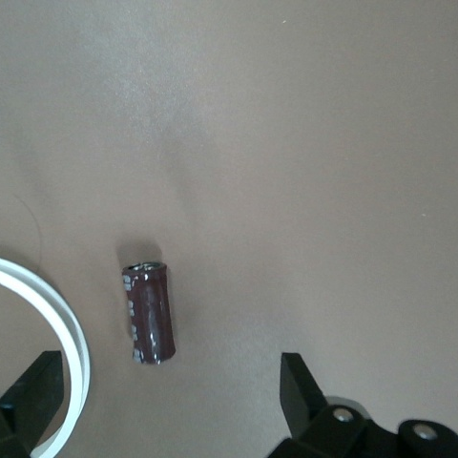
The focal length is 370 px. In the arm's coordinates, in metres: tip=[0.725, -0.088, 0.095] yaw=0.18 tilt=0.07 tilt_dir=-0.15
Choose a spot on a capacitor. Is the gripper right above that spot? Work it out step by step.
Capacitor: pixel (149, 314)
Where the gripper would land: (171, 315)
Gap right in the image ≈ -0.014 m
Gap up in the image ≈ 0.003 m
Image right, in the arm's axes = (cos(yaw), sin(yaw)) = (cos(0.18), sin(0.18)) = (0.984, 0.179)
Image up, in the arm's axes = (-sin(yaw), cos(yaw)) = (-0.179, 0.984)
Move = gap right * image right + gap up * image up = -0.014 * (0.984, 0.179) + 0.003 * (-0.179, 0.984) = (-0.014, 0.000) m
New position = tip + move = (0.725, -0.088) + (-0.014, 0.000) = (0.711, -0.088) m
Distance to move = sqrt((-0.014)^2 + 0.000^2) = 0.014 m
Lined up (within 0.02 m)? 0.014 < 0.02, so yes
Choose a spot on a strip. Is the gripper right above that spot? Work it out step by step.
Strip: pixel (30, 296)
Where the gripper would land: (171, 315)
Gap right in the image ≈ -0.088 m
Gap up in the image ≈ 0.017 m
Image right, in the arm's axes = (cos(yaw), sin(yaw)) = (cos(0.18), sin(0.18)) = (0.984, 0.179)
Image up, in the arm's axes = (-sin(yaw), cos(yaw)) = (-0.179, 0.984)
Move = gap right * image right + gap up * image up = -0.088 * (0.984, 0.179) + 0.017 * (-0.179, 0.984) = (-0.090, 0.001) m
New position = tip + move = (0.725, -0.088) + (-0.090, 0.001) = (0.635, -0.087) m
Distance to move = sqrt((-0.090)^2 + 0.001^2) = 0.090 m
Lined up (within 0.02 m)? 0.090 >= 0.02, so no
